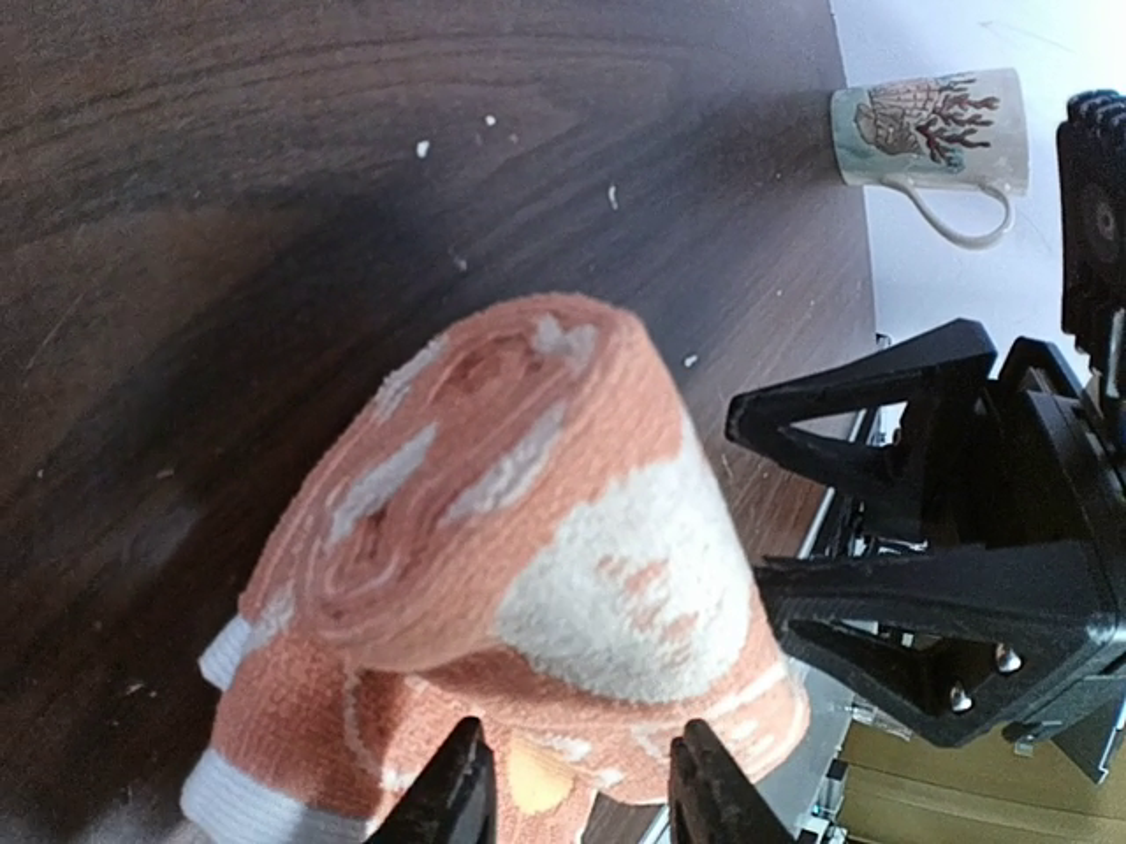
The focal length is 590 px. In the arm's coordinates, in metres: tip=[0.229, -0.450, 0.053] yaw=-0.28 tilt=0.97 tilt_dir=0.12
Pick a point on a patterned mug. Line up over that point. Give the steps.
Patterned mug: at (947, 132)
Where the gripper would land: (584, 746)
Error right in the picture ≈ 0.326 m
Error up in the picture ≈ 0.231 m
Picture right, in the arm's axes = (cos(yaw), sin(yaw)) = (cos(-0.28), sin(-0.28)) = (0.961, -0.276)
Picture up, in the arm's axes = (-sin(yaw), cos(yaw)) = (0.276, 0.961)
Move = error right × picture right + error up × picture up = 0.326 × (0.961, -0.276) + 0.231 × (0.276, 0.961) = (0.377, 0.132) m
New position = tip + move = (0.229, -0.450) + (0.377, 0.132) = (0.606, -0.318) m
Length of the move = √(0.377² + 0.132²) = 0.399 m
Already lined up (within 0.02 m)? 0.399 ≥ 0.02, so no
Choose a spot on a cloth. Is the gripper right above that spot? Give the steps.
Cloth: at (511, 552)
Where the gripper would land: (584, 746)
Error right in the picture ≈ -0.020 m
Error up in the picture ≈ 0.041 m
Picture right, in the arm's axes = (cos(yaw), sin(yaw)) = (cos(-0.28), sin(-0.28)) = (0.961, -0.276)
Picture up, in the arm's axes = (-sin(yaw), cos(yaw)) = (0.276, 0.961)
Move = error right × picture right + error up × picture up = -0.020 × (0.961, -0.276) + 0.041 × (0.276, 0.961) = (-0.008, 0.045) m
New position = tip + move = (0.229, -0.450) + (-0.008, 0.045) = (0.221, -0.405) m
Length of the move = √((-0.008)² + 0.045²) = 0.046 m
Lined up (within 0.02 m)? 0.046 ≥ 0.02, so no
